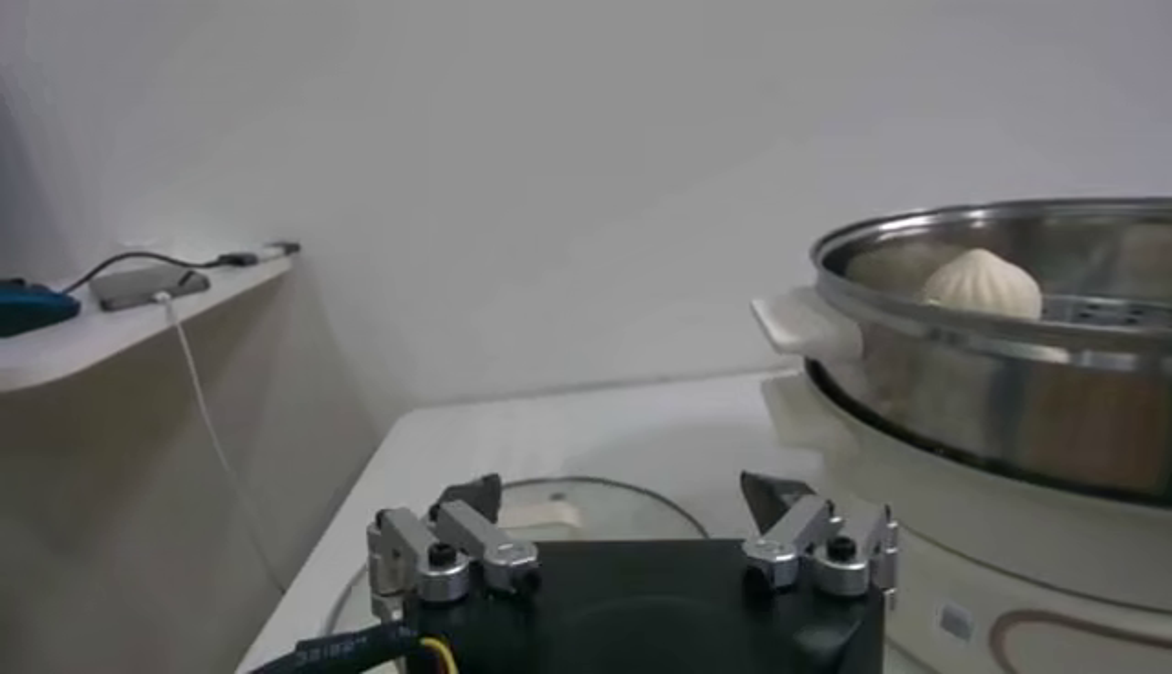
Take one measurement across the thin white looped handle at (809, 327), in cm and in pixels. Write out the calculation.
True size ≈ 4.2 cm
Opposite edges: (768, 339), (846, 318)
Size in the image = sqrt((846 - 768)^2 + (339 - 318)^2) = 81 px
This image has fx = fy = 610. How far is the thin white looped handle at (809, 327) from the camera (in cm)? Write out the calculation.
Distance from the camera = focal length * true size / size in the image = 610 * 4.2 / 81 = 31.6 cm
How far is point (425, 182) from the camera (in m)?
0.68
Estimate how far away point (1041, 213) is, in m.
0.45
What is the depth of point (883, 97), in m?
0.64
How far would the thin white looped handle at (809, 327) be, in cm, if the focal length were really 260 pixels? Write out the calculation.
Distance from the camera = focal length * true size / size in the image = 260 * 4.2 / 81 = 13.5 cm
